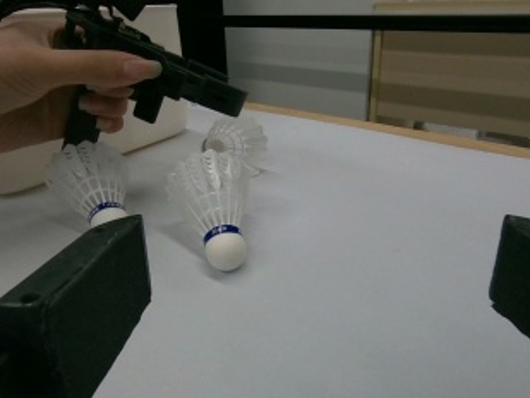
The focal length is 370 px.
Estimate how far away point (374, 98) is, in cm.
152.7
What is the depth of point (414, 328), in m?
0.192
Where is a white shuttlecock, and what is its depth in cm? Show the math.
Location: (84, 170)
Opposite edges: (47, 183), (126, 183)
Apparent span = 126 − 47 = 79 px
True span ≈ 5.7 cm
Depth = focal length × true span ÷ apparent span = 370 × 5.7 ÷ 79 = 26.7 cm
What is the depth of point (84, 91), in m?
0.275
